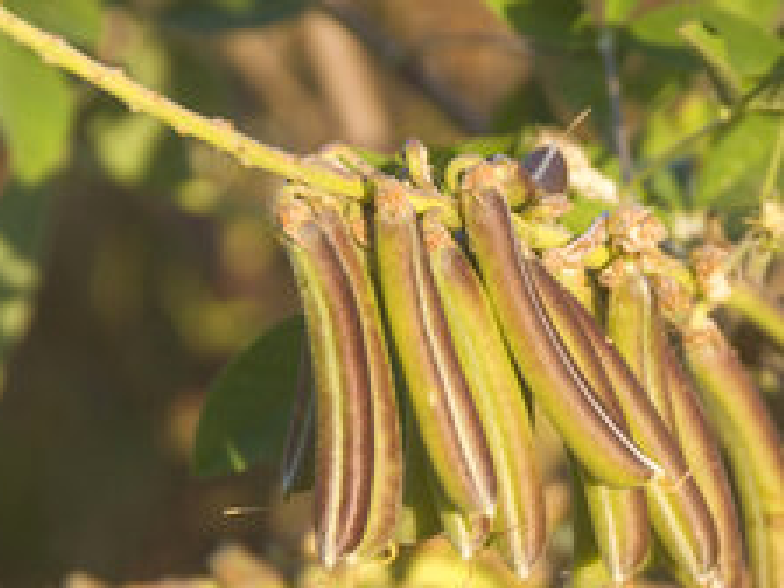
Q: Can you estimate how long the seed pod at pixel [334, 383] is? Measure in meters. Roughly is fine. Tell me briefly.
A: Around 0.04 m long.
